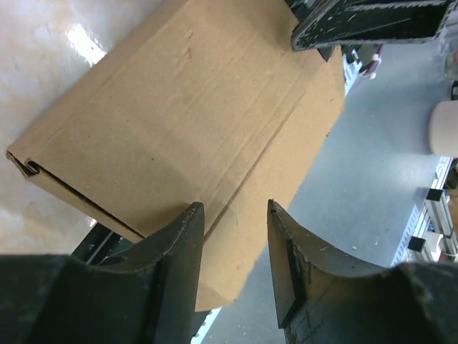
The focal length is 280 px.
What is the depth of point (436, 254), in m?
0.590
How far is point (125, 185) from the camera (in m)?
0.131
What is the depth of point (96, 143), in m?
0.124
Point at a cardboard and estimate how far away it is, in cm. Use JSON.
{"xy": [202, 109], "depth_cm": 15.4}
